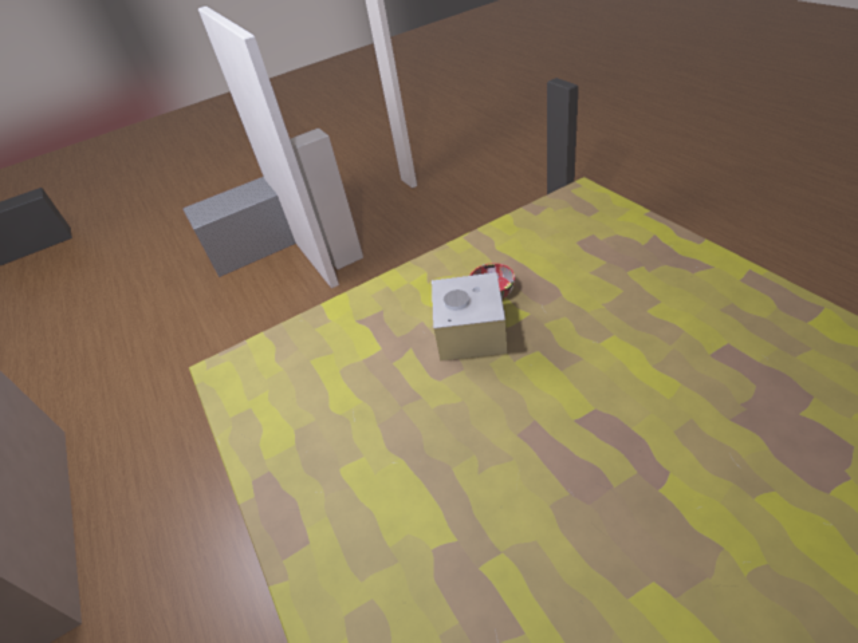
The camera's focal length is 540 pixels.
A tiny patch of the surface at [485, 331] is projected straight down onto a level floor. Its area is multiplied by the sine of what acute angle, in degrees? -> roughly 0°
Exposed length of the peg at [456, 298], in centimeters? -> roughly 0.8 cm
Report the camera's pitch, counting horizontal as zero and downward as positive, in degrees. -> roughly 43°
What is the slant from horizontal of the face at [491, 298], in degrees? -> roughly 0°
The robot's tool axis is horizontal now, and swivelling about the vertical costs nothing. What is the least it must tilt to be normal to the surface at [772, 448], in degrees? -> roughly 90°
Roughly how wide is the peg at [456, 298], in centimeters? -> roughly 4.3 cm
